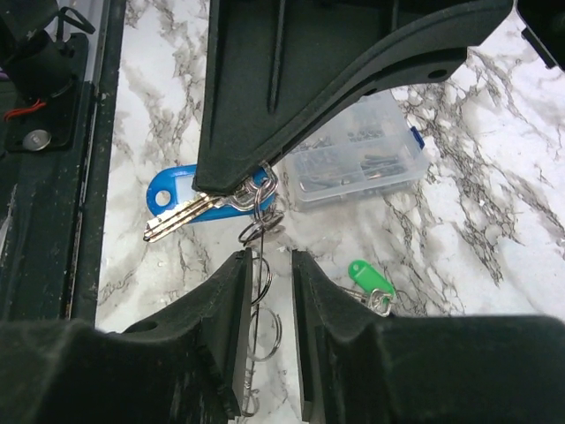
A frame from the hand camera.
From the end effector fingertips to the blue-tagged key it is 5.2 cm.
